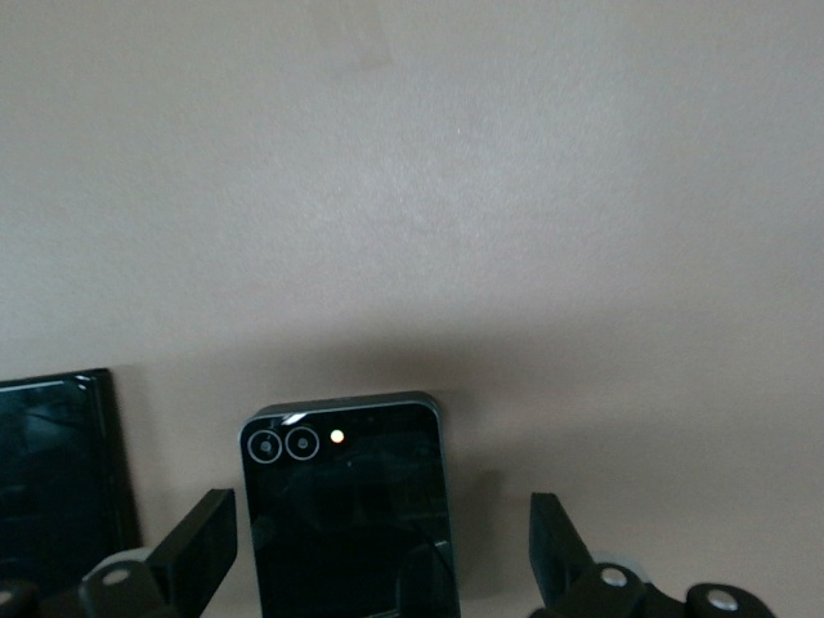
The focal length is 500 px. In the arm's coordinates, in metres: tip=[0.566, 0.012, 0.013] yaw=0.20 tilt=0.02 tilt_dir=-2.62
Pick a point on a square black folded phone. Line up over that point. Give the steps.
Square black folded phone: pixel (350, 506)
Going straight down, the gripper lands at: (386, 495)
Gap right in the picture ≈ -0.012 m
Gap up in the picture ≈ -0.004 m
Picture right, in the arm's axes = (cos(yaw), sin(yaw)) = (cos(0.20), sin(0.20)) = (0.980, 0.199)
Picture up, in the arm's axes = (-sin(yaw), cos(yaw)) = (-0.199, 0.980)
Move = gap right · picture right + gap up · picture up = -0.012 · (0.980, 0.199) + (-0.004) · (-0.199, 0.980) = (-0.011, -0.006) m
Goal = tip + move = (0.566, 0.012) + (-0.011, -0.006) = (0.555, 0.006) m
Length of the move = √((-0.011)² + (-0.006)²) = 0.013 m
Already lined up (within 0.02 m)? 0.013 < 0.02, so yes
